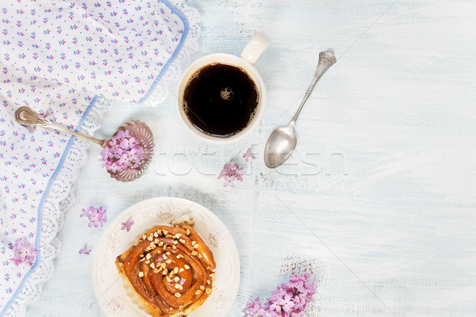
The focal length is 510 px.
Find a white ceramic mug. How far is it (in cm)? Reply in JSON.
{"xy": [236, 62], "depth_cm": 50.4}
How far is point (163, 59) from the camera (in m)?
0.516
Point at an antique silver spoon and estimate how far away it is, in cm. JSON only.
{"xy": [131, 125], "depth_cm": 53.5}
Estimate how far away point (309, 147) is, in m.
0.536
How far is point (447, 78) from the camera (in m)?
0.536
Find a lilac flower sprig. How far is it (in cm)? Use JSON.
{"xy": [122, 153], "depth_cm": 51.9}
